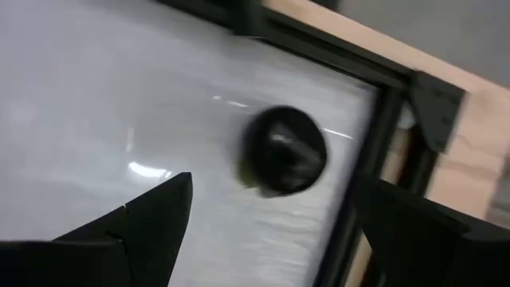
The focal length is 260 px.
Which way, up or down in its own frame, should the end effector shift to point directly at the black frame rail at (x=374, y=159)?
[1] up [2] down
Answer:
2
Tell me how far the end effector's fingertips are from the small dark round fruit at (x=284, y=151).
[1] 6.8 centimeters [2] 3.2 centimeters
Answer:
1
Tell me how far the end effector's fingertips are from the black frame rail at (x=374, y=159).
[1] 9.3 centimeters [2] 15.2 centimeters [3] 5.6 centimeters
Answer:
2
